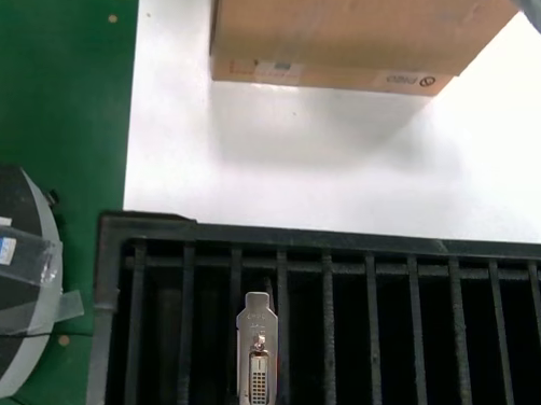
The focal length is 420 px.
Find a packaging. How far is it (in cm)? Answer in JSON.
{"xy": [375, 41], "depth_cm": 46.5}
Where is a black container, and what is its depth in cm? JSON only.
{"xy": [475, 393], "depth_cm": 37.8}
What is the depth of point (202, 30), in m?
0.549
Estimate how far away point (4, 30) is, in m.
1.298
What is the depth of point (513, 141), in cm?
56.4
